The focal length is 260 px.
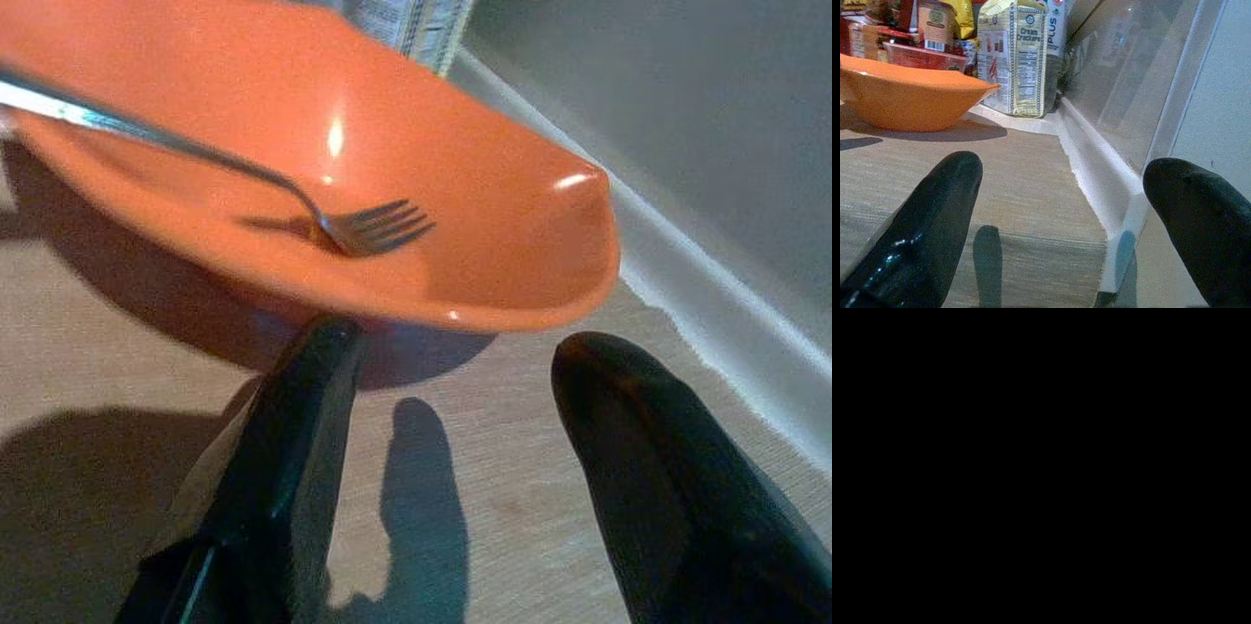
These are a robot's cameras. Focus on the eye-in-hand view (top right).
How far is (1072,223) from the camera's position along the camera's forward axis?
15.4 cm

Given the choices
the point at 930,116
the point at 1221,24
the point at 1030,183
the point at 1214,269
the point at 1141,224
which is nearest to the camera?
the point at 1214,269

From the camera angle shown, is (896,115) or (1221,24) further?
(896,115)

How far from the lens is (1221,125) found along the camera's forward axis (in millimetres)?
116

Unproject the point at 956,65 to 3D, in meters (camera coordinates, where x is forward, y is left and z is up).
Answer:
(0.408, 0.139, 0.136)

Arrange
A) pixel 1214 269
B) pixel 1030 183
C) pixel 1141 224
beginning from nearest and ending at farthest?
1. pixel 1214 269
2. pixel 1141 224
3. pixel 1030 183

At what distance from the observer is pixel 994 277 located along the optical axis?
13.9cm

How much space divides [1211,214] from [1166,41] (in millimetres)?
109

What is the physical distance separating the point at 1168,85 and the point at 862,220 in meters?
0.169

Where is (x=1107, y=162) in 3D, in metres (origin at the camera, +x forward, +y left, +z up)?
(0.190, -0.045, -0.007)

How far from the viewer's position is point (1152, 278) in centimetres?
14.5

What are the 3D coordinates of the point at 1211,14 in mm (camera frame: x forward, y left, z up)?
(110, -70, 58)

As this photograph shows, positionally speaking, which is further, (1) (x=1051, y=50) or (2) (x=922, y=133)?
(1) (x=1051, y=50)

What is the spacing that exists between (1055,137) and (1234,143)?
245mm

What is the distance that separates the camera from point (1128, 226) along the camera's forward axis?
136mm

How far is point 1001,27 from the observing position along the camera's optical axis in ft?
1.345

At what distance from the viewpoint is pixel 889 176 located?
170mm

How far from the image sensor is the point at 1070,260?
137 millimetres

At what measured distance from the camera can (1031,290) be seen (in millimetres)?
142

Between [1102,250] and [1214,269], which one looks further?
[1102,250]

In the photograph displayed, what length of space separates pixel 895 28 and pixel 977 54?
0.161 m

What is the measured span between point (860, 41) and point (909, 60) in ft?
0.722

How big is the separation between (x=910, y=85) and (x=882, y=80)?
0.018 metres
